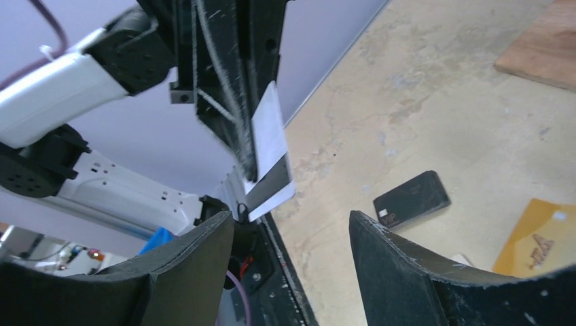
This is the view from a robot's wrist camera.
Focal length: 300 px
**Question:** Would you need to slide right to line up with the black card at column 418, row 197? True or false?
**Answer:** true

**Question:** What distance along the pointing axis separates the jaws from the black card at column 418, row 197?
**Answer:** Roughly 15.3 centimetres ahead of the tips.

